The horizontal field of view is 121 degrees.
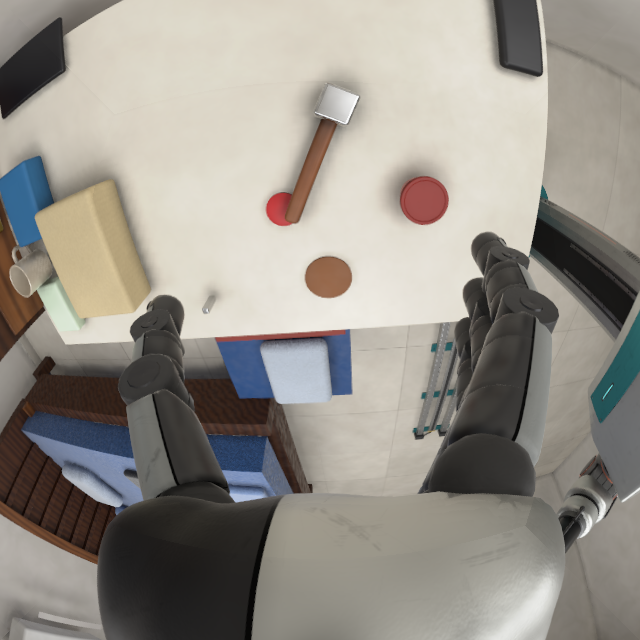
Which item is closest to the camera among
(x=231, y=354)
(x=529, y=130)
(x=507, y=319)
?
(x=507, y=319)

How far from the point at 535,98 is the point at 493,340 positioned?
1.932 feet

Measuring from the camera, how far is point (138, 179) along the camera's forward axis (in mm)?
450

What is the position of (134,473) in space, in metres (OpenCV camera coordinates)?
(-1.053, 0.871, 1.350)

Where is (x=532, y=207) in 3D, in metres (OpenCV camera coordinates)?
(0.415, -0.220, 0.465)

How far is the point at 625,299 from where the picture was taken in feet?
1.57

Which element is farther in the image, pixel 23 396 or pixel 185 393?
pixel 23 396

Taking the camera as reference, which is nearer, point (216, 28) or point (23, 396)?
point (216, 28)

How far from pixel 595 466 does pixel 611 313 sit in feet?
1.28

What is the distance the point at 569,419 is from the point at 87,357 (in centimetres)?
440.8

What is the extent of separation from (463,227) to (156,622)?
599 millimetres

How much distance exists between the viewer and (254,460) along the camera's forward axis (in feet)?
4.19

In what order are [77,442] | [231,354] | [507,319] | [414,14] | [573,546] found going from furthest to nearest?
1. [573,546]
2. [77,442]
3. [231,354]
4. [414,14]
5. [507,319]

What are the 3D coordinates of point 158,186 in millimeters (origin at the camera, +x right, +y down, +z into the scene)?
(-293, -242, 461)

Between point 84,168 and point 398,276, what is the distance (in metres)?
0.67

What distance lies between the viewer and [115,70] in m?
0.32

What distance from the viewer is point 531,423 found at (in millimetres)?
41

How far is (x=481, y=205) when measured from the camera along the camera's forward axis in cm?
47.5

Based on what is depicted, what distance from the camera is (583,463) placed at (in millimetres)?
2541

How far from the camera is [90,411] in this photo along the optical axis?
1.41m

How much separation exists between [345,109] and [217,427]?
140.4 cm

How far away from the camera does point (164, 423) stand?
0.07 meters

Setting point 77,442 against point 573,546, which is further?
point 573,546
